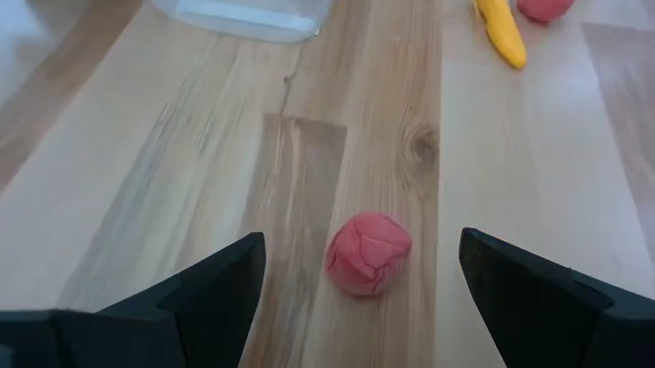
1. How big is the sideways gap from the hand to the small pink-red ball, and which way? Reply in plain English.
0.2 centimetres to the right to line up with the small pink-red ball.
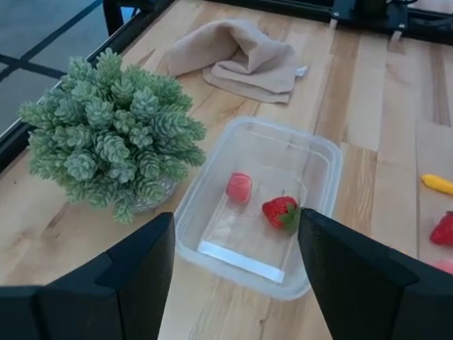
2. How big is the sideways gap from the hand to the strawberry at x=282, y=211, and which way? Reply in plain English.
6.3 centimetres to the right to line up with the strawberry at x=282, y=211.
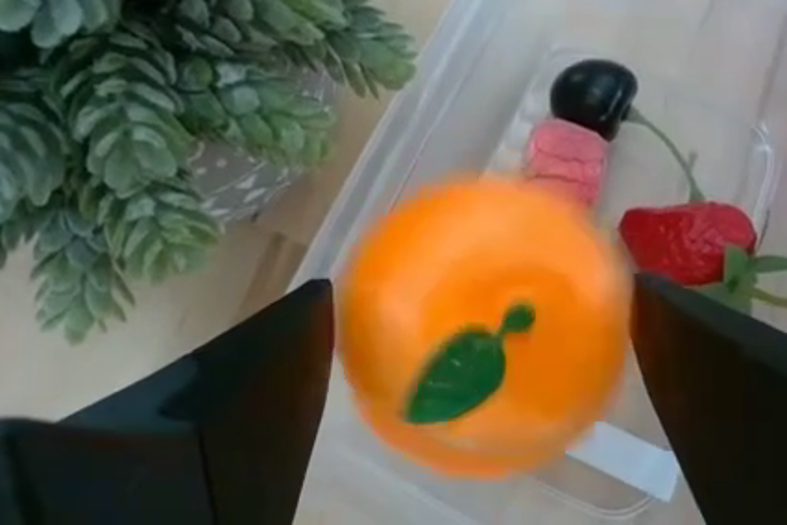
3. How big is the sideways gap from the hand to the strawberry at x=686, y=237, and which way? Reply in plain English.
5.8 centimetres to the right to line up with the strawberry at x=686, y=237.
